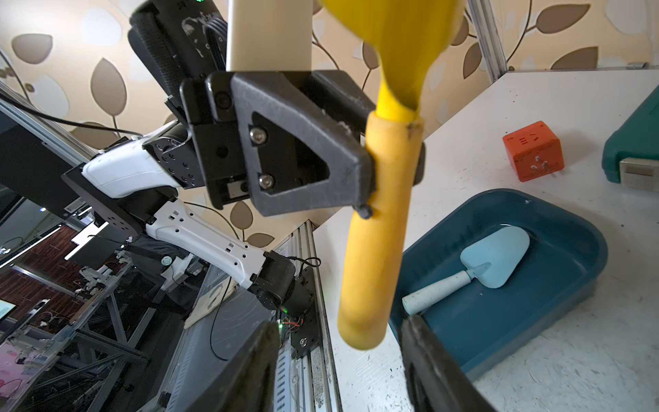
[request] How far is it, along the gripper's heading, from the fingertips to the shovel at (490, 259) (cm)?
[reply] Approx. 19.9 cm
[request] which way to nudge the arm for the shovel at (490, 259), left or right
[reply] Right
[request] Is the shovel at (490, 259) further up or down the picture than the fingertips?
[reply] Up
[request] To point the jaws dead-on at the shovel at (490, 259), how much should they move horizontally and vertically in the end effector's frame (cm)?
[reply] 22.0 cm to the right, then 12.9 cm down
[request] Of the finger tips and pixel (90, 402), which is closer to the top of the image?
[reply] The finger tips
